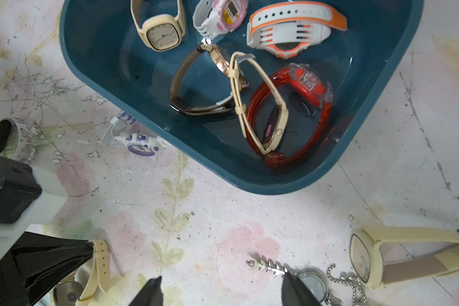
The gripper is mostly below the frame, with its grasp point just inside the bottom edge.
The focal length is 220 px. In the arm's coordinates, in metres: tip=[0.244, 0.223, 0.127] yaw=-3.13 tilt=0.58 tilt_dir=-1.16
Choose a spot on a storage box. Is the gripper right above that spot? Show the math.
Storage box: at (85, 39)
Going straight down, the gripper lands at: (252, 231)
Gap right in the picture ≈ -0.145 m
Gap up in the picture ≈ 0.164 m
Picture right, in the arm's axes = (cos(yaw), sin(yaw)) = (cos(-3.13), sin(-3.13)) = (-1.000, -0.012)
Picture up, in the arm's axes = (-sin(yaw), cos(yaw)) = (0.012, -1.000)
Move = gap right × picture right + gap up × picture up = -0.145 × (-1.000, -0.012) + 0.164 × (0.012, -1.000) = (0.147, -0.162) m
Goal = tip + move = (0.244, 0.223) + (0.147, -0.162) = (0.391, 0.061) m
Length of the move = √(0.147² + (-0.162)²) = 0.219 m
Lined up (within 0.02 m)? 0.219 ≥ 0.02, so no
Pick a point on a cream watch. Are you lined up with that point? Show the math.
Cream watch: at (403, 257)
Going straight down, the gripper lands at: (252, 231)
Gap right in the picture ≈ 0.120 m
Gap up in the picture ≈ -0.011 m
Picture right, in the arm's axes = (cos(yaw), sin(yaw)) = (cos(-3.13), sin(-3.13)) = (-1.000, -0.012)
Picture up, in the arm's axes = (-sin(yaw), cos(yaw)) = (0.012, -1.000)
Move = gap right × picture right + gap up × picture up = 0.120 × (-1.000, -0.012) + (-0.011) × (0.012, -1.000) = (-0.120, 0.010) m
Goal = tip + move = (0.244, 0.223) + (-0.120, 0.010) = (0.124, 0.233) m
Length of the move = √((-0.120)² + 0.010²) = 0.120 m
Lined up (within 0.02 m)? 0.120 ≥ 0.02, so no
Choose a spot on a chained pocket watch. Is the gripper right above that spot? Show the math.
Chained pocket watch: at (315, 279)
Going straight down, the gripper lands at: (252, 231)
Gap right in the picture ≈ 0.054 m
Gap up in the picture ≈ -0.033 m
Picture right, in the arm's axes = (cos(yaw), sin(yaw)) = (cos(-3.13), sin(-3.13)) = (-1.000, -0.012)
Picture up, in the arm's axes = (-sin(yaw), cos(yaw)) = (0.012, -1.000)
Move = gap right × picture right + gap up × picture up = 0.054 × (-1.000, -0.012) + (-0.033) × (0.012, -1.000) = (-0.054, 0.032) m
Goal = tip + move = (0.244, 0.223) + (-0.054, 0.032) = (0.190, 0.255) m
Length of the move = √((-0.054)² + 0.032²) = 0.063 m
Lined up (within 0.02 m)? 0.063 ≥ 0.02, so no
